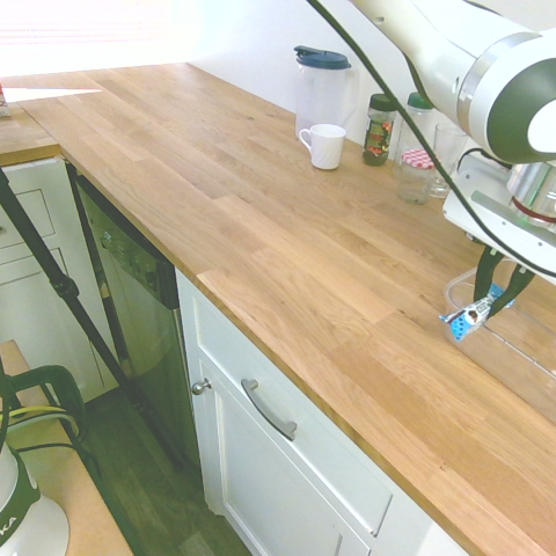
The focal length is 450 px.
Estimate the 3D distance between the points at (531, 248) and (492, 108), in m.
0.197
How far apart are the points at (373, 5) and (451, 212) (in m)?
0.256
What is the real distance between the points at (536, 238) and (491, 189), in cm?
7.1
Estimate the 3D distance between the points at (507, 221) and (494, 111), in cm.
18.0
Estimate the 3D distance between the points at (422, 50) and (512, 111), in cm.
12.2
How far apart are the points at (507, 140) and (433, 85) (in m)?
0.106
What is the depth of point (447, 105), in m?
0.410
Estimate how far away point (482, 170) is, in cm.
50.1
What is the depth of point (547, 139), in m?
0.356
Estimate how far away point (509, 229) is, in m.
0.502
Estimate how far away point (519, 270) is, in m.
0.518
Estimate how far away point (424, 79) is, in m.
0.432
